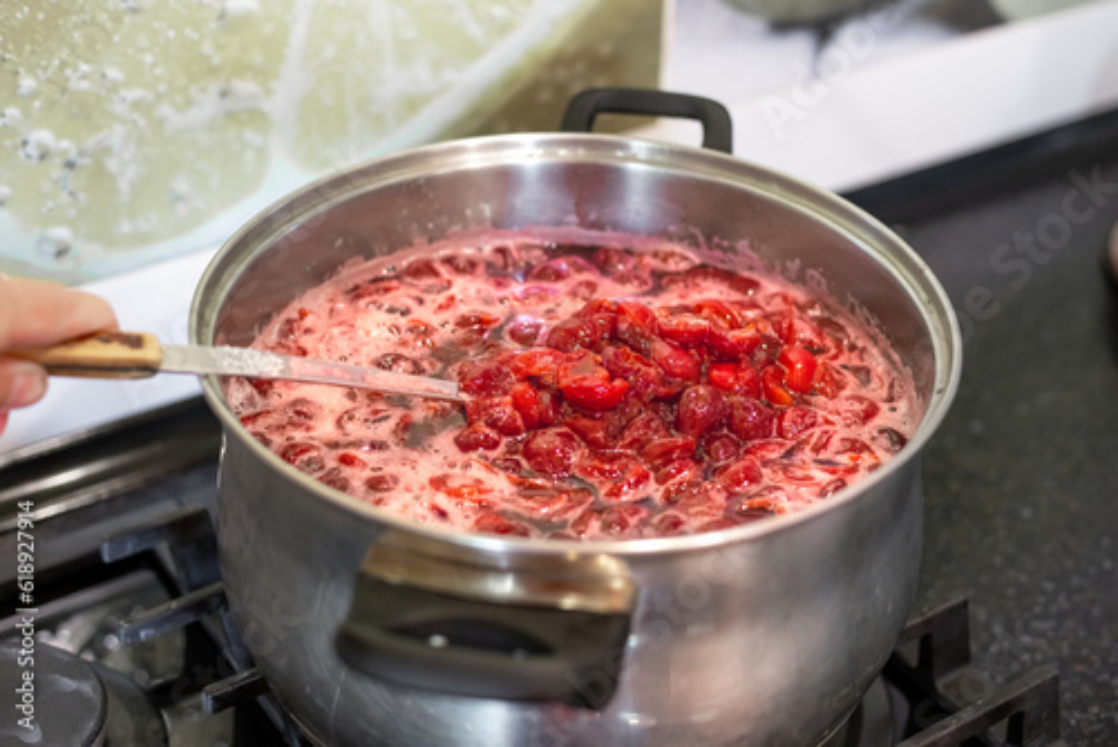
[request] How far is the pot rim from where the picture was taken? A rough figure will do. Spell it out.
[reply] seven hundred seventy-four millimetres
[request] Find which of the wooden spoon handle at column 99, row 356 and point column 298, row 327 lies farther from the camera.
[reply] point column 298, row 327
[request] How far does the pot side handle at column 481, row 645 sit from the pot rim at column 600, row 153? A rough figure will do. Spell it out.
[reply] two hundred eighty-seven millimetres
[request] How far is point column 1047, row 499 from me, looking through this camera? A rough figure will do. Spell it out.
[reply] eight hundred sixty-three millimetres
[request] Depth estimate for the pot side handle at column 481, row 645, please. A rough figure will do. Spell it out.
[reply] five hundred fifty millimetres
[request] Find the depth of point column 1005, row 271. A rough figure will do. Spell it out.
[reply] one thousand twenty-five millimetres
